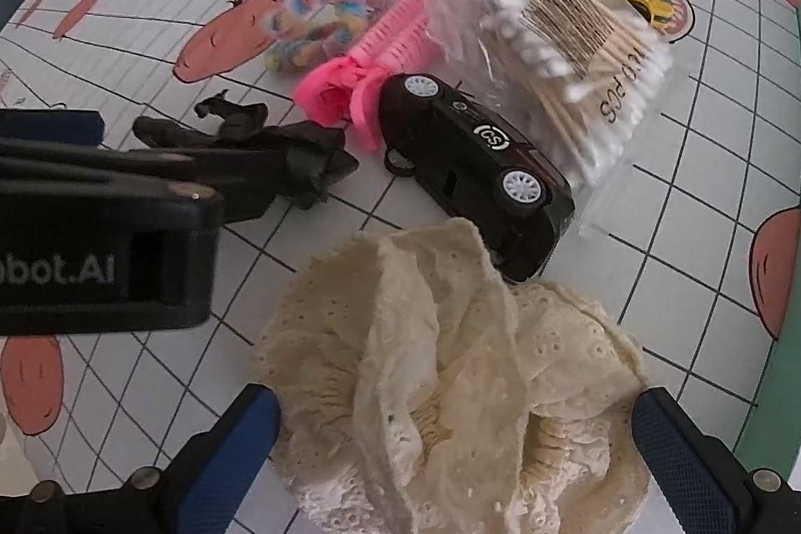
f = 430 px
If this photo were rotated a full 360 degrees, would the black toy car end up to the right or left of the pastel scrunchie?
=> Right.
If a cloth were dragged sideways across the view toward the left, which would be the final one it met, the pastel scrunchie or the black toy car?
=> The pastel scrunchie.
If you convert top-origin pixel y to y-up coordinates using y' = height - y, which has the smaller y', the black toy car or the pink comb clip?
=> The black toy car.
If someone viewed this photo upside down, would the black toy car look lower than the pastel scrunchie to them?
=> No.
